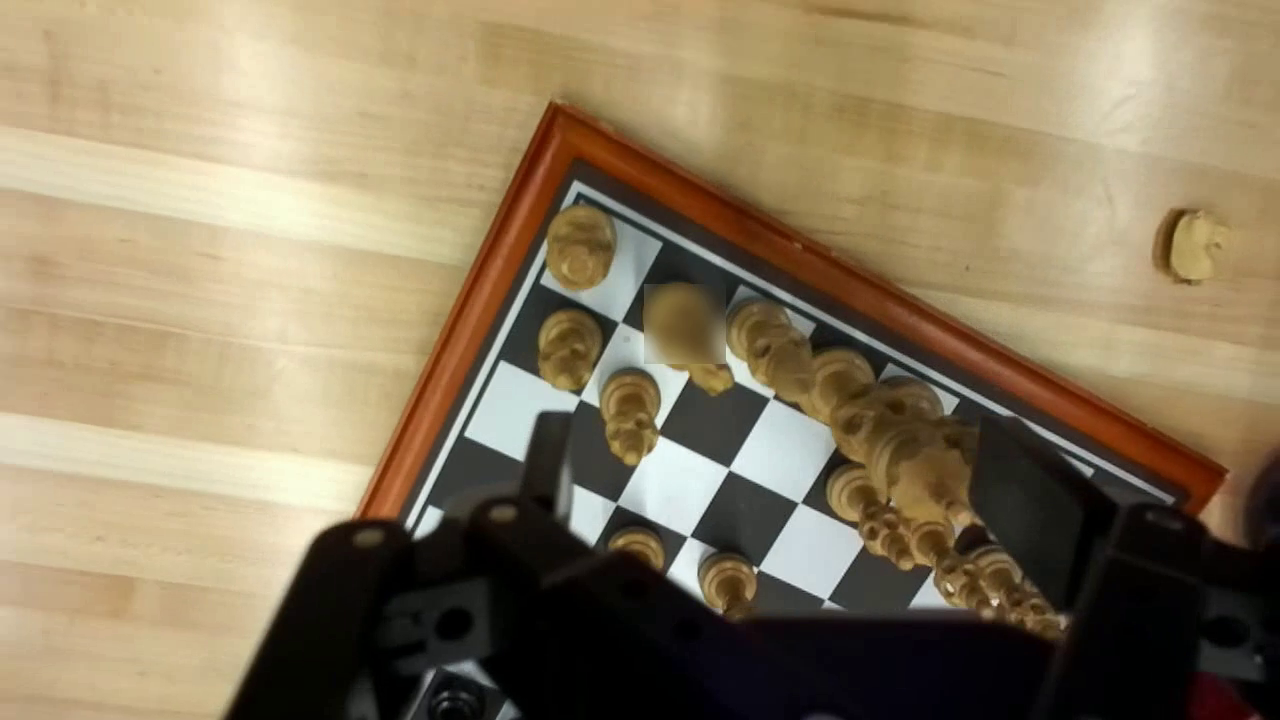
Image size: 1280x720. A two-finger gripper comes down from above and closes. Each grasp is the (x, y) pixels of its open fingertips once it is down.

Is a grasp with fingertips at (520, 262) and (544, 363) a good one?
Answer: No

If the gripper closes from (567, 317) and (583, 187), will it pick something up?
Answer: Yes

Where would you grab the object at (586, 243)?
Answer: [[523, 225], [641, 264]]

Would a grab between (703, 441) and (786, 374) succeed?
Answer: No

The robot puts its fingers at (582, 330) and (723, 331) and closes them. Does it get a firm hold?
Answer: No

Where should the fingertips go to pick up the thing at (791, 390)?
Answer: [[653, 403], [729, 269]]

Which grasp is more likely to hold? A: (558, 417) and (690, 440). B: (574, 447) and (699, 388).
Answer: A

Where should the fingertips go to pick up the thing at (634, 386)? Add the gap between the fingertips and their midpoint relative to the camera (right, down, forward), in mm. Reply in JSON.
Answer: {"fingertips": [[576, 414], [681, 402]], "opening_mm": 47, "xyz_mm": [-6, 21, 329]}

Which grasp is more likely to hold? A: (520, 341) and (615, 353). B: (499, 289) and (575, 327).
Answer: A

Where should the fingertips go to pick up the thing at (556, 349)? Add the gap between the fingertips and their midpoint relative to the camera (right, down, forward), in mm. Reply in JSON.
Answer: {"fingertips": [[563, 300], [573, 397]], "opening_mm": 40, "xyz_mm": [-30, -5, 295]}

